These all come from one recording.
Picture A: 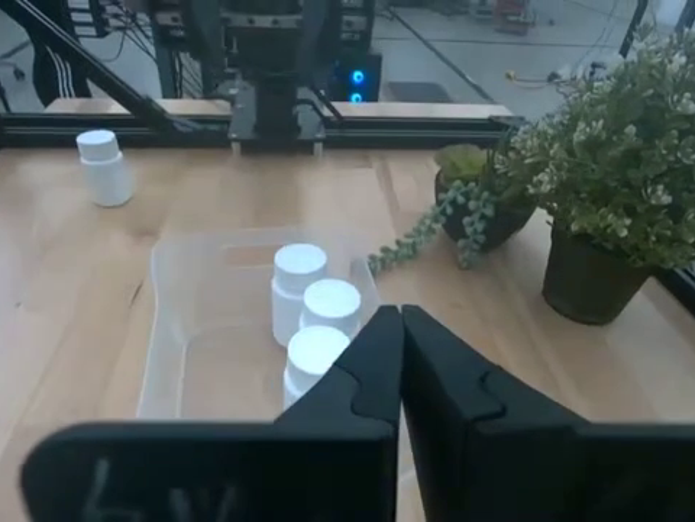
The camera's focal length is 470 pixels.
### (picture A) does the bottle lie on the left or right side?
Left.

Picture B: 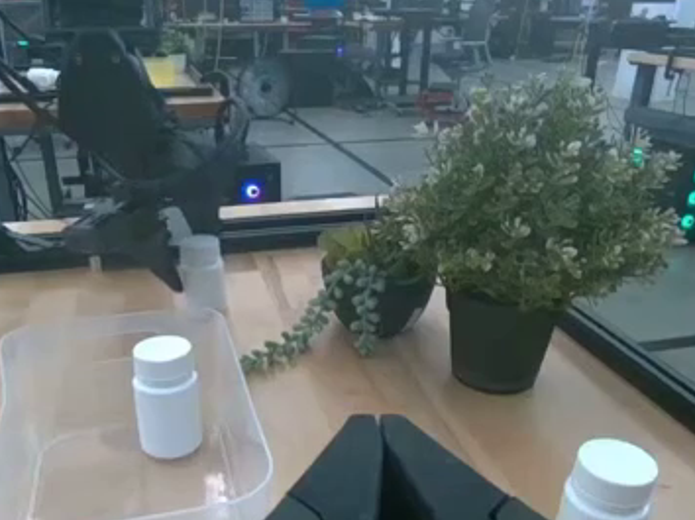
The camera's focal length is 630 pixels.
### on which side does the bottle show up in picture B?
Left.

